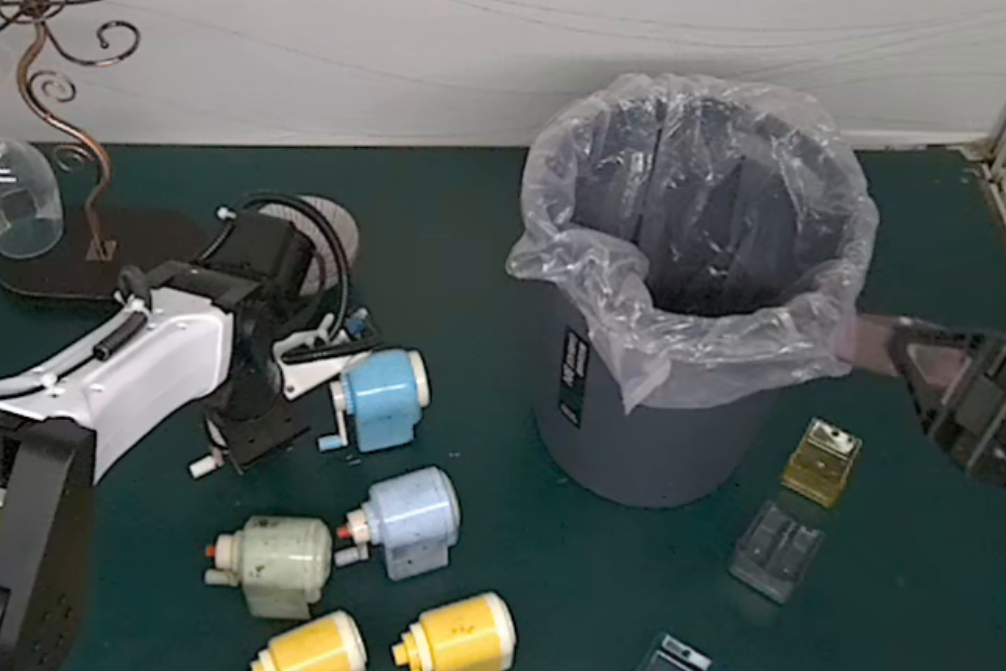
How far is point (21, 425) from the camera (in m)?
0.541
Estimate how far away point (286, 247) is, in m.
0.816
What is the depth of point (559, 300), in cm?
81.0
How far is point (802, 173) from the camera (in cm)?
86.1
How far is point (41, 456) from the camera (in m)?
0.512
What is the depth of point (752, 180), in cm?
88.6
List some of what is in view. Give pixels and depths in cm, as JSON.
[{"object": "small yellow pencil sharpener", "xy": [317, 670], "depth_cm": 80.4}, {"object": "yellow white pencil sharpener", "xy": [451, 654], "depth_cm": 81.1}, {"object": "yellow transparent shavings tray", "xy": [822, 461], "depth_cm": 99.8}, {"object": "clear plastic bin liner", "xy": [715, 237], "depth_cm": 97.6}, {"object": "grey trash bin", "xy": [593, 443], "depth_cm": 98.4}, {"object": "hanging wine glass", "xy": [14, 198], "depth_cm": 91.1}]
